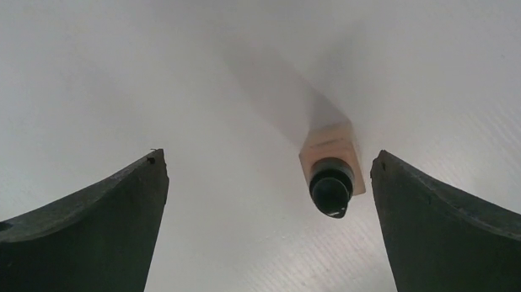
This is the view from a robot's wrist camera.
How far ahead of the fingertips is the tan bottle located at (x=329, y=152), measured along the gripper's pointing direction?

Roughly 0.030 m ahead of the tips.

